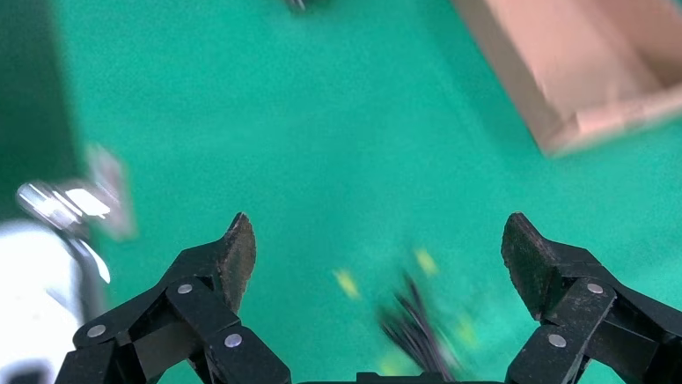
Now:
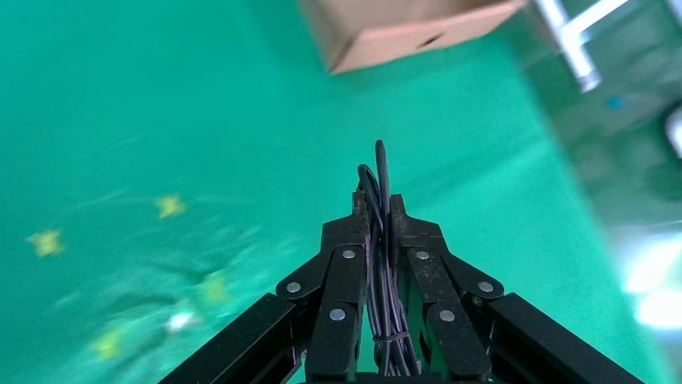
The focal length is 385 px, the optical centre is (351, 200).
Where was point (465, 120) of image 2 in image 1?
[678, 194]
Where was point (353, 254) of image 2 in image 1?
on the gripper
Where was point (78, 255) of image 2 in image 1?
[362, 289]
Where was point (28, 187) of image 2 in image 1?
[330, 233]
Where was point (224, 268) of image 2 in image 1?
[467, 314]
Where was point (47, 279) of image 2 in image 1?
[342, 305]
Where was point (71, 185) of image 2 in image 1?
[357, 234]
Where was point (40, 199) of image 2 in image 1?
[337, 243]
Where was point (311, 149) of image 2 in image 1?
[532, 216]
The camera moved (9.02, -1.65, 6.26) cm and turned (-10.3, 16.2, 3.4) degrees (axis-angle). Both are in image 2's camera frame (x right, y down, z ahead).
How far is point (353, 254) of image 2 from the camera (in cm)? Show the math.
In image 1: it moves with the camera, so can't triangulate
Depth by eye ~ 11.3 cm
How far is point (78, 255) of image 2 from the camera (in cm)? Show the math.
In image 1: (362, 289)
Lens distortion: small
Without the rotation = (362, 289) rotated by (10.3, -16.2, -3.4) degrees = (255, 222)
Shift in x = 255 - 78 = 177 px
Pixels from centre = 255 - 351 = -96 px
Depth = (focal length * move right - pixels from centre * move ahead) / shift = (385 * 9.02 - (-96) * 6.26) / 177 = (3472.7 - (-600.96)) / 177 = 4073.66 / 177 = 23.0 cm
